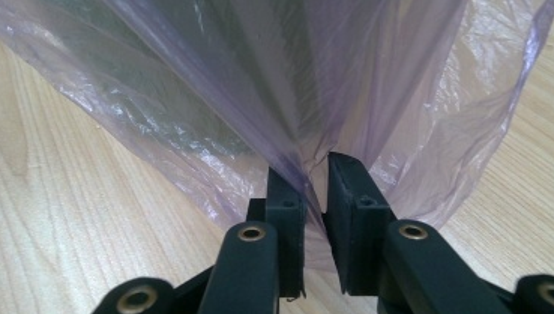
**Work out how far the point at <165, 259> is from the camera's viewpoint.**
around 133mm

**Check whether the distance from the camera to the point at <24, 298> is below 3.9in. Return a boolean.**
false

